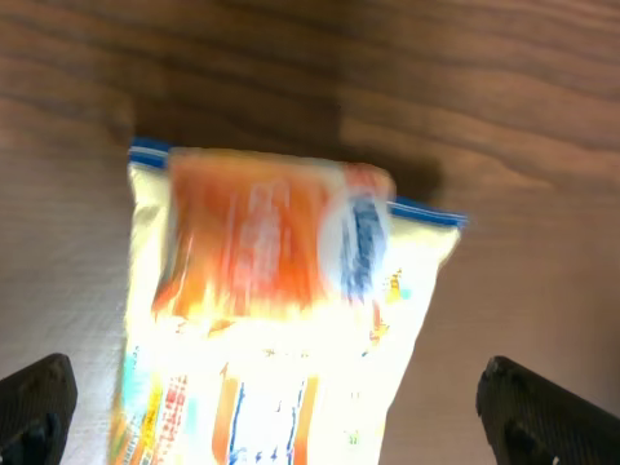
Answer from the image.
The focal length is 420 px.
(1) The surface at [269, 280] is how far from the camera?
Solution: around 12.6cm
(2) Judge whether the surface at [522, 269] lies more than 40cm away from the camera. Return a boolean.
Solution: false
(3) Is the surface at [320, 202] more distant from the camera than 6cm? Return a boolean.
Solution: true
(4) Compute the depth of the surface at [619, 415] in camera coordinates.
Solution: around 26.4cm
